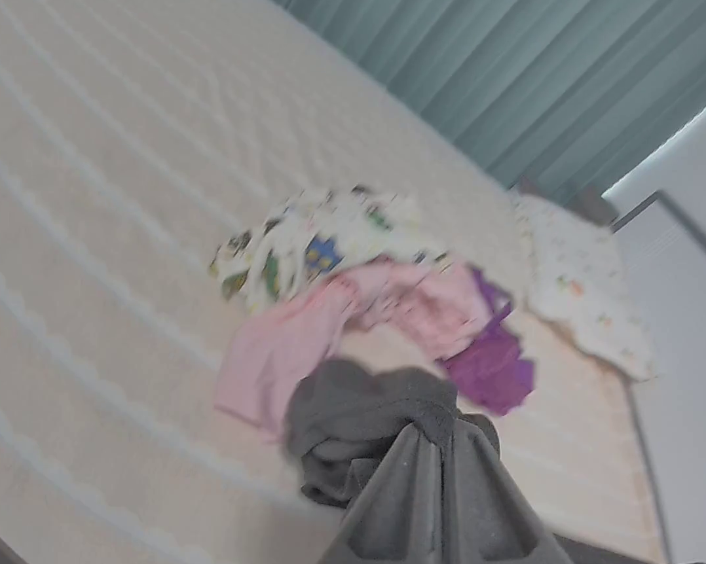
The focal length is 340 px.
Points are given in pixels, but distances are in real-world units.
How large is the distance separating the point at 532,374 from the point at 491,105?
1.257 metres

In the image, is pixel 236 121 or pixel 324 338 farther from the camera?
pixel 236 121

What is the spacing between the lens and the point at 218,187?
0.429 meters

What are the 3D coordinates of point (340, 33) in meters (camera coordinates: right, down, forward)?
(-0.108, -1.075, 1.277)

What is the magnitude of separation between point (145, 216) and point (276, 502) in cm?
30.7

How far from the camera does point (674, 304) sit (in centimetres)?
68.0

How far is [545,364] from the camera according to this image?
599 millimetres

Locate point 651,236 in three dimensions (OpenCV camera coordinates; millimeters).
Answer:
(1015, -144, 869)

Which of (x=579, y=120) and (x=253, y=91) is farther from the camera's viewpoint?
(x=579, y=120)

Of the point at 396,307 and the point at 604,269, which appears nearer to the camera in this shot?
the point at 396,307

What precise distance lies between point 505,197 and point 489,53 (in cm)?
64.6

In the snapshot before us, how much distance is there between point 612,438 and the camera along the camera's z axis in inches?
22.41

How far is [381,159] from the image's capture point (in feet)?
2.352

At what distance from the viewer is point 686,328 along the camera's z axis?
61.6 cm

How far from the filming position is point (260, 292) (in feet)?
1.135

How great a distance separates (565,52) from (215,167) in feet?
4.587

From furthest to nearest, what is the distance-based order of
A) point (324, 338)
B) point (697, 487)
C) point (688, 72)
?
point (688, 72) → point (697, 487) → point (324, 338)

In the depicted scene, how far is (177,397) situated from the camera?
0.918ft

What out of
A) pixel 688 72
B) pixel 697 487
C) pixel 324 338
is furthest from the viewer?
pixel 688 72

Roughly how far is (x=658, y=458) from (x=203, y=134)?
1.096m

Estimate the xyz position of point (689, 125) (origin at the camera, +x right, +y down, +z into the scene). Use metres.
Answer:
(1.442, -0.684, 0.910)

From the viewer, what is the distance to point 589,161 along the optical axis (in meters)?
1.252

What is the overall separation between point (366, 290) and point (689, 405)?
0.815 metres
